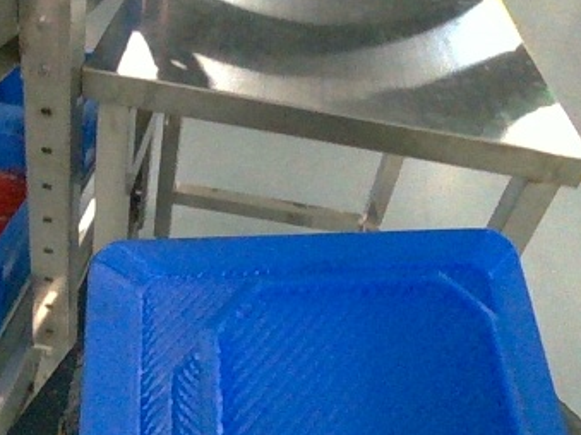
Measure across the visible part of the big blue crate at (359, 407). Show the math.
True size: about 4.4 cm
Endpoints: (83, 407), (557, 407)
Size in pixels = 557 - 83 = 474 px
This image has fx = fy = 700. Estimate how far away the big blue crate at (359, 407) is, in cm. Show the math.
Distance from the camera = focal length * true size / size in pixels = 700 * 4.4 / 474 = 6.5 cm
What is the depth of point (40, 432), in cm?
6.9
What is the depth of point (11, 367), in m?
0.921
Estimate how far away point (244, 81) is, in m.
0.757
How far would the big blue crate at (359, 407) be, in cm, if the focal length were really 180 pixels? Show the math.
Distance from the camera = focal length * true size / size in pixels = 180 * 4.4 / 474 = 1.7 cm
